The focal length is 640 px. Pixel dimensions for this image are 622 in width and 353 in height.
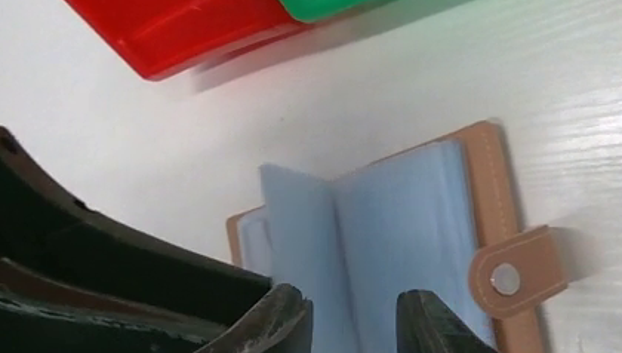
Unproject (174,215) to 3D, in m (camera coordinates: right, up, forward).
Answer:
(-0.080, -0.024, 0.383)

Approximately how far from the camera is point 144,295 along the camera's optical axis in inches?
8.76

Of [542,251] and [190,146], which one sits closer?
[542,251]

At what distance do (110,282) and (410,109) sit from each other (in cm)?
13.1

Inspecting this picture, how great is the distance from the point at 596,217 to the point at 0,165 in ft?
0.640

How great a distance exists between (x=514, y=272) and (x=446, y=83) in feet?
0.275

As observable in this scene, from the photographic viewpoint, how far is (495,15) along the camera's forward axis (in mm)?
233

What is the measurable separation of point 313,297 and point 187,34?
0.137m

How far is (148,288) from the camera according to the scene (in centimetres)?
22.2

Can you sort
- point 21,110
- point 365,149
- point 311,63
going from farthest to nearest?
1. point 21,110
2. point 311,63
3. point 365,149

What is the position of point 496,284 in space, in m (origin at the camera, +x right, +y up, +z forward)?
(0.059, -0.034, 0.197)

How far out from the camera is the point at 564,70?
0.212 metres

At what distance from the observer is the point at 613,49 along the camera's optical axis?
0.657ft

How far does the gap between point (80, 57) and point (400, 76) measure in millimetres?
299

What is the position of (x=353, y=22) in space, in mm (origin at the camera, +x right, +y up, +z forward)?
(19, 67, 284)

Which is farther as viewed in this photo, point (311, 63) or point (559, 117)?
point (311, 63)

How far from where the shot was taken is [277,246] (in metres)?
0.272

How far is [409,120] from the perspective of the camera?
26.0cm

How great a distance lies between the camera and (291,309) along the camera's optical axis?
4.94 inches

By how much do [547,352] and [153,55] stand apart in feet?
0.772

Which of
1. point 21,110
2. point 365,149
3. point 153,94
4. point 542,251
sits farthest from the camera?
point 21,110

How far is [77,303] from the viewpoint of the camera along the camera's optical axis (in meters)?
0.175

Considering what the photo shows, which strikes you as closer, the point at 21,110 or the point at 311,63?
the point at 311,63
